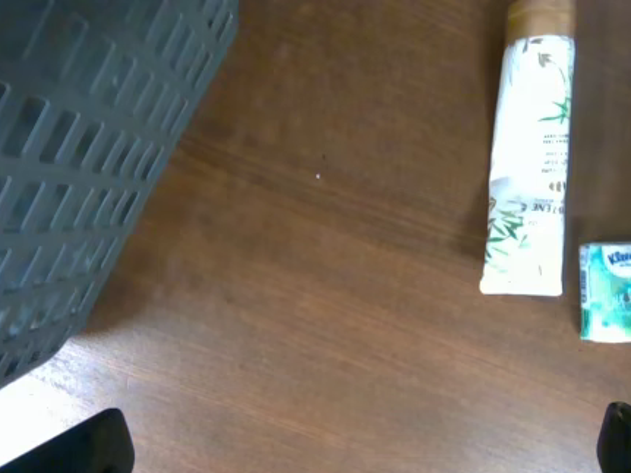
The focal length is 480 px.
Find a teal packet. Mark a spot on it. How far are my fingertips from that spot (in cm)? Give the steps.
Where the fingertips would meet: at (364, 433), depth ≈ 9.5 cm
Teal packet: at (620, 306), depth ≈ 36.3 cm
Forward = object depth − fingertip depth = 36.3 − 9.5 = 26.8 cm
Right of the fingertips ≈ 19.3 cm
Down from the fingertips ≈ -0.2 cm
Total distance = √(forward² + right² + down²) = √(26.8² + 19.3² + (-0.2)²) = 33.0 cm
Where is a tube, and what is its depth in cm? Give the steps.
Pixel: (524, 243)
Edge pixels: (493, 145), (568, 149)
Apparent size = √((568 − 493)² + (149 − 145)²) = 75 px
True size ≈ 5.2 cm
Distance from the camera = focal length × true size / apparent size = 480 × 5.2 / 75 = 33.3 cm
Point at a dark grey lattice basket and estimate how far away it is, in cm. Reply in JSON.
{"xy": [53, 87], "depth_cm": 20.0}
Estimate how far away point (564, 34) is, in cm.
32.2
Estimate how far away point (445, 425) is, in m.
0.39
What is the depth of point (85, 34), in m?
0.20
